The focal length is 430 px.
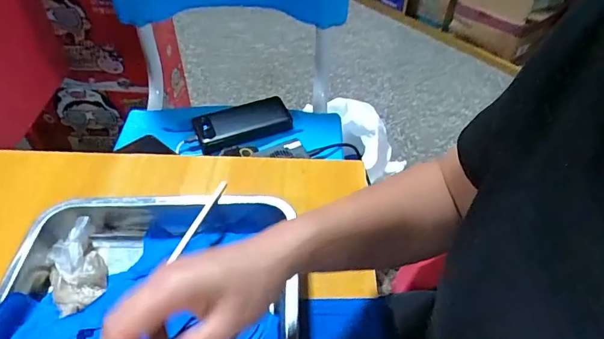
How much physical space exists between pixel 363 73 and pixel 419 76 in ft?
1.04

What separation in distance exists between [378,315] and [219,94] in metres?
1.53

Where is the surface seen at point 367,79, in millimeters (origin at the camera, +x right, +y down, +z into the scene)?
(332, -454, 2164)

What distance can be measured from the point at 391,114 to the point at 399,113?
0.05 meters

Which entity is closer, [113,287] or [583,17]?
[583,17]

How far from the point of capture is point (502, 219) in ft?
1.25

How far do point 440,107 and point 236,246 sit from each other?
6.215 ft

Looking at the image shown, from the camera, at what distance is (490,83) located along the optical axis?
7.956 ft

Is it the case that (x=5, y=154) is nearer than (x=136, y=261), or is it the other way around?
(x=136, y=261)

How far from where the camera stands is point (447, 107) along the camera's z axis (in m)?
2.02

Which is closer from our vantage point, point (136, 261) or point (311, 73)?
point (136, 261)

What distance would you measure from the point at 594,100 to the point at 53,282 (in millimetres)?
505

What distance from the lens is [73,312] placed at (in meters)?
0.39

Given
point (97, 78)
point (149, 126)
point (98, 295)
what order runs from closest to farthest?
1. point (98, 295)
2. point (149, 126)
3. point (97, 78)

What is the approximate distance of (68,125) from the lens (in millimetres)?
1219

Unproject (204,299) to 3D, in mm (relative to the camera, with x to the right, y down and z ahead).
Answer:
(-57, 76, 250)

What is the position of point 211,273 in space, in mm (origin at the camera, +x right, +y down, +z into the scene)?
(-55, 63, 259)

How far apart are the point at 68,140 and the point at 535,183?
1.26 meters

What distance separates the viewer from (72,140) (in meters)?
1.25

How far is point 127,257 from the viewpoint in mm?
446

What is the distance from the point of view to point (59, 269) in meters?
0.42

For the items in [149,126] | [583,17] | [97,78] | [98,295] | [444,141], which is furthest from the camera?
[444,141]

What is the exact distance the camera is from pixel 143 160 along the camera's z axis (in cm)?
55.0
